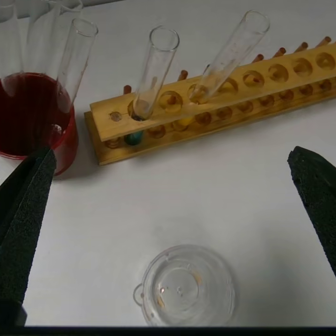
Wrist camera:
Operator: Between the blue-tipped test tube near 150,79 and the dark red cup near 25,117, what's the distance?
Robot: 5.9 in.
Operator: What distance separates the dark red cup near 25,117 from the camera?
Robot: 11.4 in.
Operator: Quick one: depth of the wooden rack near 262,84?
Robot: 12.0 in.
Operator: whats closer to the camera the surface at 200,67 or the yellow-tipped test tube near 225,61
Robot: The yellow-tipped test tube near 225,61.
Operator: Guess how far the surface at 158,137 is from the lens.
Robot: 13.7 in.
Operator: distance from camera to the blue-tipped test tube near 150,79?
Robot: 8.5 in.
